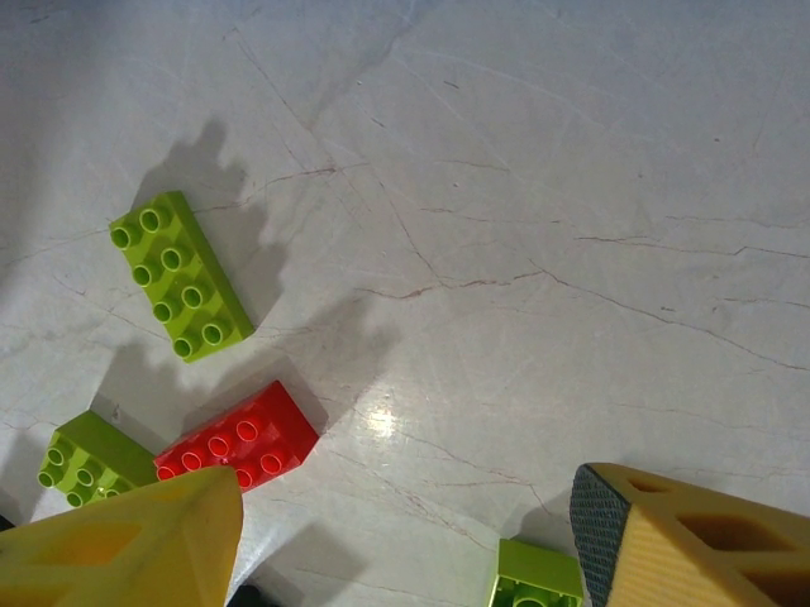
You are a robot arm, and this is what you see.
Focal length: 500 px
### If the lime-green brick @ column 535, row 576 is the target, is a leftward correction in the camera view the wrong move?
yes

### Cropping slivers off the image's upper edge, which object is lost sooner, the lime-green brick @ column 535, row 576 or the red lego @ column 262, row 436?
the red lego

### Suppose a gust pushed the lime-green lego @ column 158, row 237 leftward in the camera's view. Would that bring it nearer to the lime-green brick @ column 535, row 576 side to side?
no

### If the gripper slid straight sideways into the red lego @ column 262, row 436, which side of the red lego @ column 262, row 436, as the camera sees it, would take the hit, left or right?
right

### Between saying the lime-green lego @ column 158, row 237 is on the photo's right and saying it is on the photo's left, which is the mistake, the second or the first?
the first

